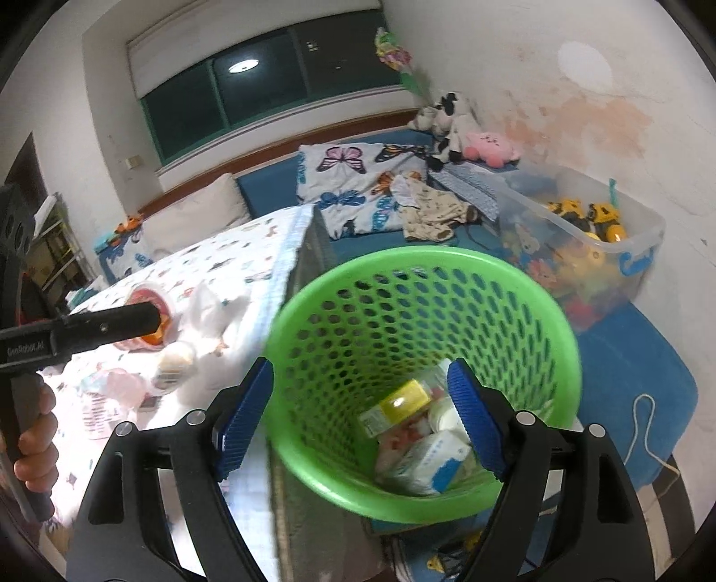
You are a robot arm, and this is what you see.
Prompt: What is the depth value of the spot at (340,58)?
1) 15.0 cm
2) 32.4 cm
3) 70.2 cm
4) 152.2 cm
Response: 4) 152.2 cm

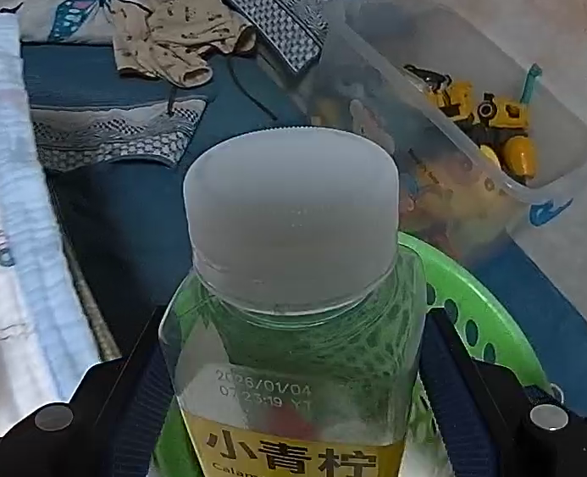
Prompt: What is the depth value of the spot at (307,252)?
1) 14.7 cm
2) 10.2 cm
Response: 2) 10.2 cm

